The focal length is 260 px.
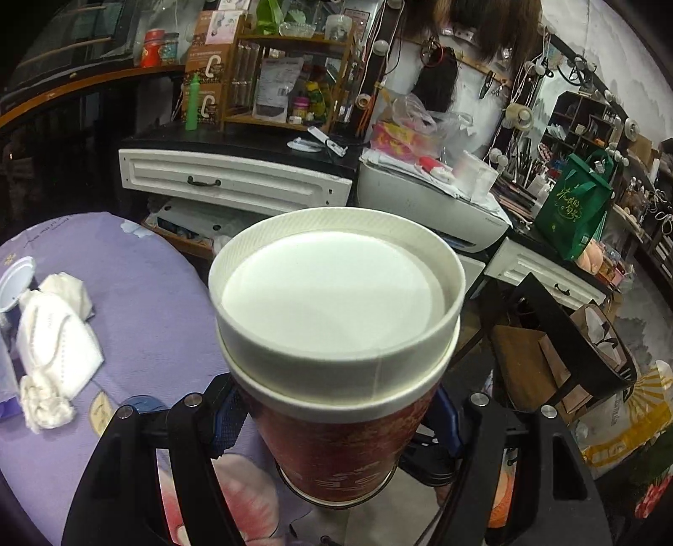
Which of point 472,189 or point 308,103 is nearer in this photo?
point 472,189

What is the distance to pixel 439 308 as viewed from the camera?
64mm

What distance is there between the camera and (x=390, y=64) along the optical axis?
0.619m

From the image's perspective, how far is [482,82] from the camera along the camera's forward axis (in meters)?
0.626

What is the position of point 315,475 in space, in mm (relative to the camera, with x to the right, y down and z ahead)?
(-9, 80, 84)

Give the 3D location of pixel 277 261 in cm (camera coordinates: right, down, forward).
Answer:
(-1.9, -0.6, 8.0)

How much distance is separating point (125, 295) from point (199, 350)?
0.399 feet

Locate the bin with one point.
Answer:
(589,337)

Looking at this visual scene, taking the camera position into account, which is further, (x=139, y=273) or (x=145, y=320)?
(x=139, y=273)

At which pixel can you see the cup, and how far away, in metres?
(337, 337), 0.058 metres

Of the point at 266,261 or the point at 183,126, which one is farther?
the point at 183,126

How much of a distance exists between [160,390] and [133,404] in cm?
3.0

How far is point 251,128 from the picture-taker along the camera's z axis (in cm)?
67.7

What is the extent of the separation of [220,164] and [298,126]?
253mm

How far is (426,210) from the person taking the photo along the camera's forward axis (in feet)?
1.862

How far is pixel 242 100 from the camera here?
0.711m

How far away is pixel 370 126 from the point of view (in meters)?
0.759

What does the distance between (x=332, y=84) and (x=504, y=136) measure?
0.658 metres

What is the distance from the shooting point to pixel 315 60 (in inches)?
24.49

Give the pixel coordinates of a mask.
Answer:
[59, 340]
